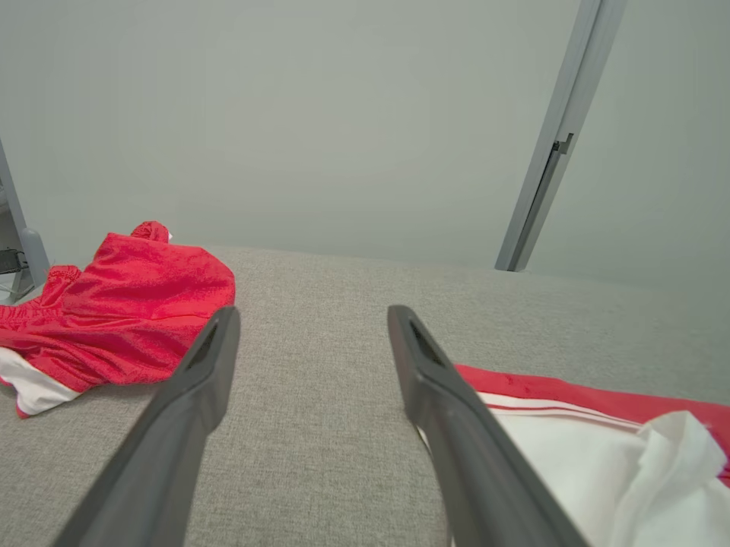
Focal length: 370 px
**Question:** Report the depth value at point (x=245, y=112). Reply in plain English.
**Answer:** The camera sees point (x=245, y=112) at a depth of 61.7 centimetres.

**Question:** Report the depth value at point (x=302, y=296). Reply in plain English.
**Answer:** The camera sees point (x=302, y=296) at a depth of 34.5 centimetres.

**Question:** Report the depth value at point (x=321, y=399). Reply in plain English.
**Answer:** The camera sees point (x=321, y=399) at a depth of 23.4 centimetres.

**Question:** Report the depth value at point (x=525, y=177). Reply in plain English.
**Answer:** The camera sees point (x=525, y=177) at a depth of 69.9 centimetres.

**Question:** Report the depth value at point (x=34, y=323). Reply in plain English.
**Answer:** The camera sees point (x=34, y=323) at a depth of 22.5 centimetres.

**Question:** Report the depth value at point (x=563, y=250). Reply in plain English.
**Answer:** The camera sees point (x=563, y=250) at a depth of 77.4 centimetres.

